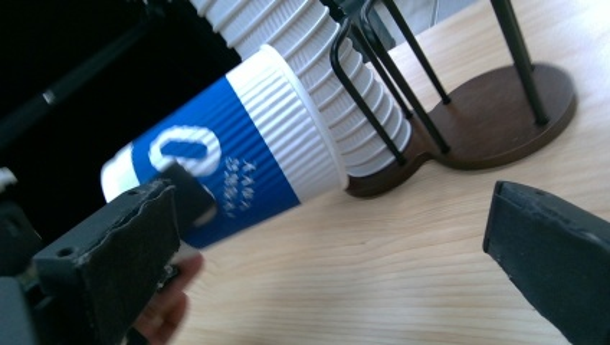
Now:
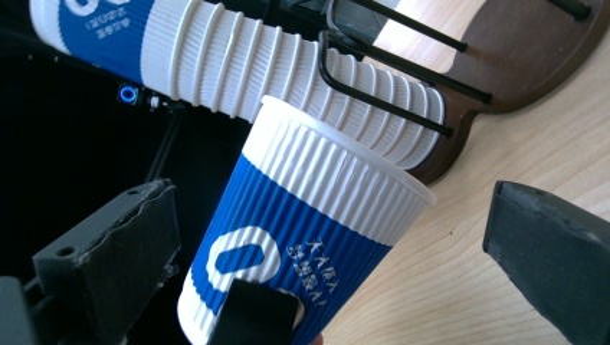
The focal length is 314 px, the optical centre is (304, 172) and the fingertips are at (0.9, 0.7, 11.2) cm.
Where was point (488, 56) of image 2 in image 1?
[461, 118]
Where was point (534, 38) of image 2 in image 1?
[502, 121]
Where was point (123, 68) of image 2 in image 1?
out of view
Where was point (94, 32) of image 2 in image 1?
out of view
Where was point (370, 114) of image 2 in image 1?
[351, 112]
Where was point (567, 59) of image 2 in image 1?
[516, 148]
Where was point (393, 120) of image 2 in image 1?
[366, 127]
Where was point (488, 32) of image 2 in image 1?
[471, 99]
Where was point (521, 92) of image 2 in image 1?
[472, 157]
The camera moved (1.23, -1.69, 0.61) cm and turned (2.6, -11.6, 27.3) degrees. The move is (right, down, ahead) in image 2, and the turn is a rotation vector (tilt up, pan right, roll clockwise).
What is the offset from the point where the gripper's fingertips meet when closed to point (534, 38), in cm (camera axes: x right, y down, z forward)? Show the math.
In image 1: (502, 121)
Lens distortion: small
Without the rotation = (502, 121) rotated by (-2.6, 11.6, -27.3) degrees = (547, 15)
Parallax in y = 15 - 38 = -23 px
Pixels from centre = 15 - 172 = -157 px
Depth = (focal length * move down - pixels from centre * move ahead) / parallax = (314 * (-1.69) - (-157) * 0.61) / (-23) = (-530.66 - (-95.77)) / (-23) = -434.89 / (-23) = 18.9 cm
Right of the camera: about 14.0 cm
Down from the camera: about -8.2 cm
Offset = (right, down, depth) - fingertips = (14.0, -8.2, 18.9) - (0.9, 0.7, 11.2) = (13.1, -8.9, 7.7) cm
If I closed now, would that point be between the fingertips? no
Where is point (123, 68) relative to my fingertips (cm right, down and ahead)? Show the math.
In image 1: out of view, so can't triangulate
Depth: about 21.6 cm
Right of the camera: about -12.6 cm
Down from the camera: about -7.2 cm
Offset = (right, down, depth) - fingertips = (-12.6, -7.2, 21.6) - (0.9, 0.7, 11.2) = (-13.5, -7.9, 10.4) cm
If I closed now, would that point be between the fingertips? no
